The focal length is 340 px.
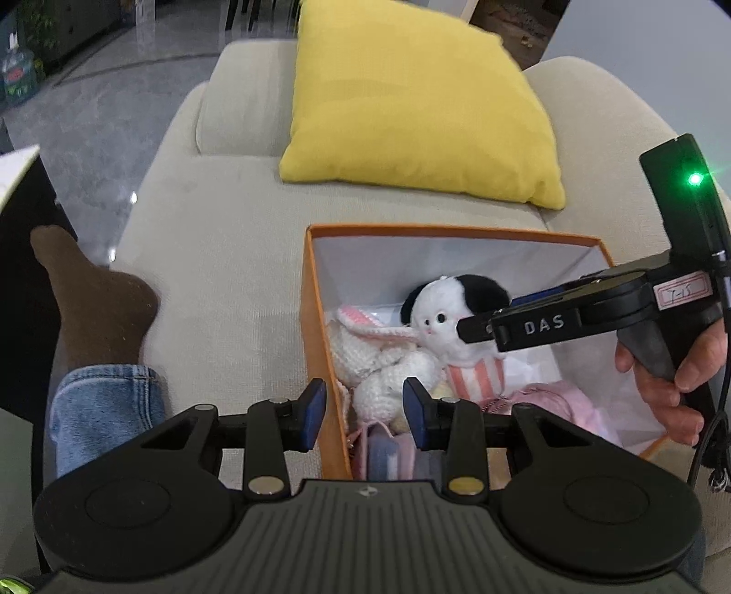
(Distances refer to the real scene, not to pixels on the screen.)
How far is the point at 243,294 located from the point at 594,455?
0.31m

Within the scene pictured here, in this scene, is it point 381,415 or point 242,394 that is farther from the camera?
point 242,394

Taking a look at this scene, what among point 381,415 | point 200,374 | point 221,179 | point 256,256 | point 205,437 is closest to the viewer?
point 205,437

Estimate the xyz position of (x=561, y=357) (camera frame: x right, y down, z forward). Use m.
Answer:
(0.220, 0.058, 0.342)

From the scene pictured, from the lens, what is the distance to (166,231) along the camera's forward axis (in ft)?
1.12

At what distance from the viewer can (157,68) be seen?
1282 millimetres

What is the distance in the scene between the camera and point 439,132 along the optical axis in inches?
15.27

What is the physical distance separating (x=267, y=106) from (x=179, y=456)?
50.9 centimetres

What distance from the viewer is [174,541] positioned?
0.132 feet

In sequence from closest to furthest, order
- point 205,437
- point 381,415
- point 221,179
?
point 205,437
point 381,415
point 221,179

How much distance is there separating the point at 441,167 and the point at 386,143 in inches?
3.10

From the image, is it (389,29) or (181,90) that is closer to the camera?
(389,29)

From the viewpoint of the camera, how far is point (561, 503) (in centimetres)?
4.9

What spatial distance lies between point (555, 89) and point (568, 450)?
71.9 cm

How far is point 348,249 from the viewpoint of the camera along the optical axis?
23.9 centimetres

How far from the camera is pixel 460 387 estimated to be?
248 millimetres

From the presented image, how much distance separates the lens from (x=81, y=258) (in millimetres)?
256

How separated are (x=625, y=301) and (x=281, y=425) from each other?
14.0 cm

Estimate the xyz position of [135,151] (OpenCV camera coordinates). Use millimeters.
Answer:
(-825, -552, 918)

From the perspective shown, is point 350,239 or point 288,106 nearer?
point 350,239

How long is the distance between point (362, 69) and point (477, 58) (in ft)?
0.66

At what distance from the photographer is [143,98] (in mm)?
1097

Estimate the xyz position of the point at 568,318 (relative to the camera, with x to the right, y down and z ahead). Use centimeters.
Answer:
(8.8, 0.5, 13.2)
